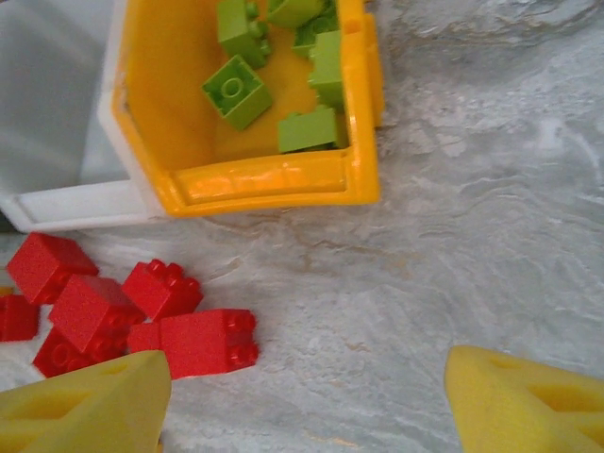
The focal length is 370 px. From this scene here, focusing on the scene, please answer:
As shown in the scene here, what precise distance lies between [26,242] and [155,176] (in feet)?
0.407

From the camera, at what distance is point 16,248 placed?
0.292 meters

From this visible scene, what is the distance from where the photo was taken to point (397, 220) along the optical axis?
0.655 feet

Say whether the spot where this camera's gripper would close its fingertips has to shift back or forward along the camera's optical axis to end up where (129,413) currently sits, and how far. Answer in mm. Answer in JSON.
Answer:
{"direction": "back", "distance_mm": 19}

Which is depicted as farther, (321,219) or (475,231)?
(321,219)

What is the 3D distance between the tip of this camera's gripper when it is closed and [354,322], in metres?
0.106

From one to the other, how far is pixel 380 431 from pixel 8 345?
27.3 cm

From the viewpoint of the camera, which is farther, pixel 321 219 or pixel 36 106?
pixel 36 106

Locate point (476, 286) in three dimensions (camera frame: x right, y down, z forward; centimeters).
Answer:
(8.5, 2.9, 18.0)

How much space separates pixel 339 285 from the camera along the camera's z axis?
0.202m

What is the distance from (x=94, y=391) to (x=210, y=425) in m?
0.160

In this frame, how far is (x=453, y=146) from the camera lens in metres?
0.199

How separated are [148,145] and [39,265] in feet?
0.409

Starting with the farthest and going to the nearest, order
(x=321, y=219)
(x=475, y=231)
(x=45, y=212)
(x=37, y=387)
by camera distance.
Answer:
1. (x=45, y=212)
2. (x=321, y=219)
3. (x=475, y=231)
4. (x=37, y=387)

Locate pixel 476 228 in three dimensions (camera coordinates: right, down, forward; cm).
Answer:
(8.8, 0.1, 18.6)

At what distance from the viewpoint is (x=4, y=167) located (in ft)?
0.757

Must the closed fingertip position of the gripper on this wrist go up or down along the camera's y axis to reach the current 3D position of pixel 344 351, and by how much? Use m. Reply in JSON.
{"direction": "down", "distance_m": 0.030}

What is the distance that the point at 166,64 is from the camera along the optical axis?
0.201m

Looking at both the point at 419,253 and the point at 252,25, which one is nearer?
the point at 419,253

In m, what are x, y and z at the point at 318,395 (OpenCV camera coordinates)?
(0.008, 0.088, 0.192)

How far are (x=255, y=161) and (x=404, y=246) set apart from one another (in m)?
0.089

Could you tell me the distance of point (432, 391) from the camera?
0.575 feet

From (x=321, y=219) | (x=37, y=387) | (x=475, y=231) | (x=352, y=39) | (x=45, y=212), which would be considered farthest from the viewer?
(x=45, y=212)

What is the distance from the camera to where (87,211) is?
0.740ft

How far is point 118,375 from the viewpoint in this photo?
7.6 cm

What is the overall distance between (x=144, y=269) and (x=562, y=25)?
0.264 meters

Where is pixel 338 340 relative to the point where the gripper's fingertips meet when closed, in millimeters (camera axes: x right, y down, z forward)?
(17, 25, 102)
